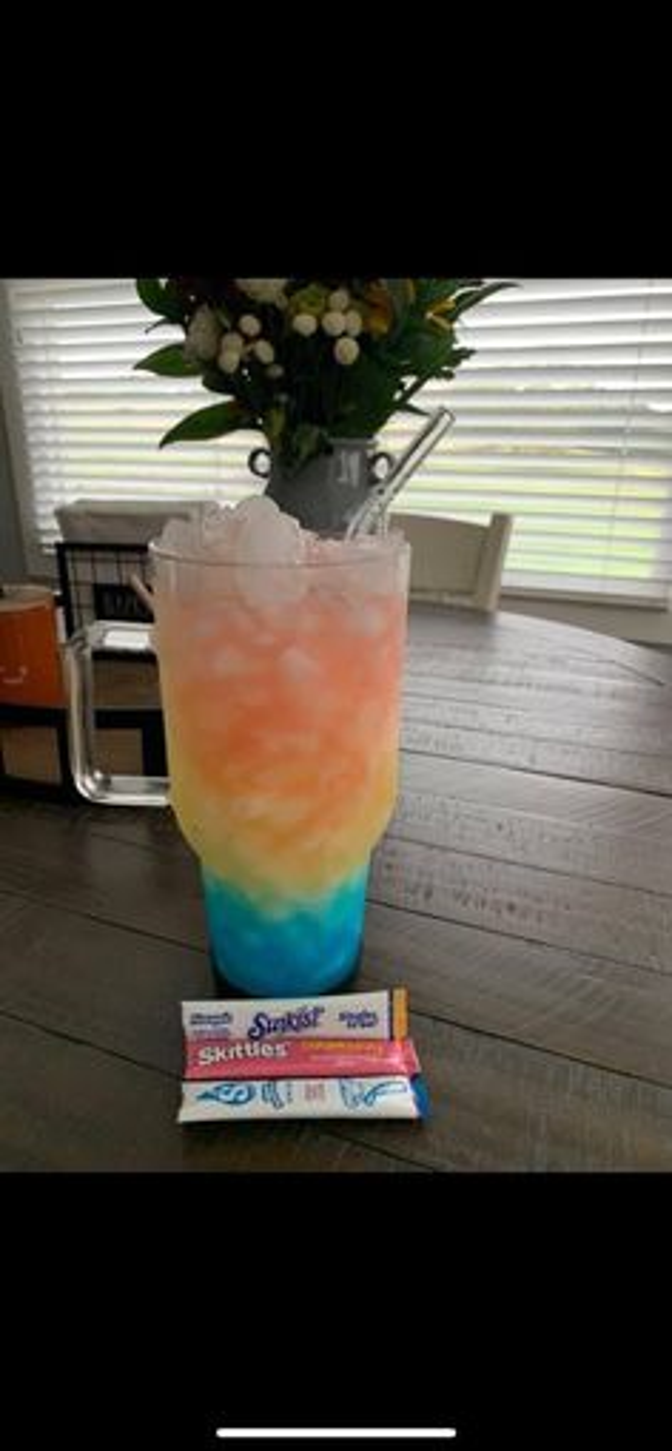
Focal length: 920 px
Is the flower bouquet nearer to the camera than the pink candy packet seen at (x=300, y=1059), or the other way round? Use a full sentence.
Between the flower bouquet and the pink candy packet seen at (x=300, y=1059), the nearer to the camera turns out to be the pink candy packet.

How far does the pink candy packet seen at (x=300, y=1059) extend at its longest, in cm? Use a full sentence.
Along its longest axis, the pink candy packet seen at (x=300, y=1059) measures 11.2 cm.

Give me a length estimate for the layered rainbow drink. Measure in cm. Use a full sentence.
The object referred to as the layered rainbow drink is roughly 23.9 cm long.

